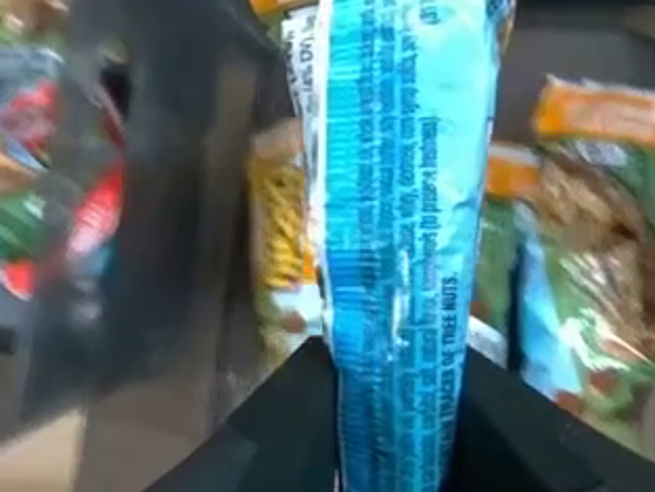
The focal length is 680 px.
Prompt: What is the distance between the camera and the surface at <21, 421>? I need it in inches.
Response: Roughly 5.5 inches

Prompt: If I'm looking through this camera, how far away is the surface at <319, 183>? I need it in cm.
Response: Roughly 8.2 centimeters

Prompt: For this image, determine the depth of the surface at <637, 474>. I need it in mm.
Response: Roughly 63 millimeters

